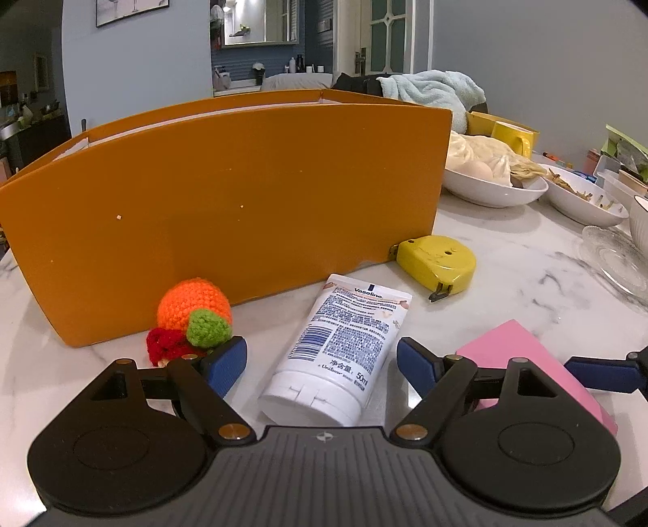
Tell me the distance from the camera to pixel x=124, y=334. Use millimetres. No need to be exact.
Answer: 162 mm
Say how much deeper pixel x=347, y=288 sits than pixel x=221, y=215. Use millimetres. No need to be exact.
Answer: 34 mm
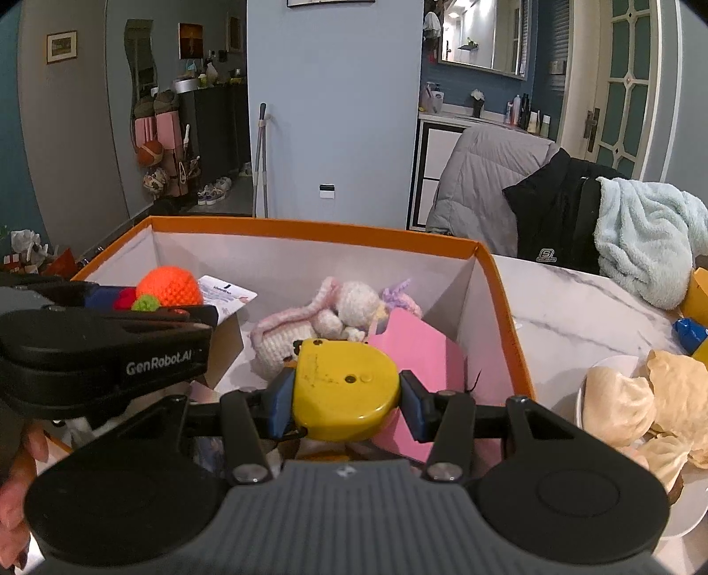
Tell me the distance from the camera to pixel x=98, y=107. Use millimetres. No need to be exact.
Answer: 1518 mm
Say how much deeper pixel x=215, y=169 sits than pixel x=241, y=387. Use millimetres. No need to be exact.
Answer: 2480 mm
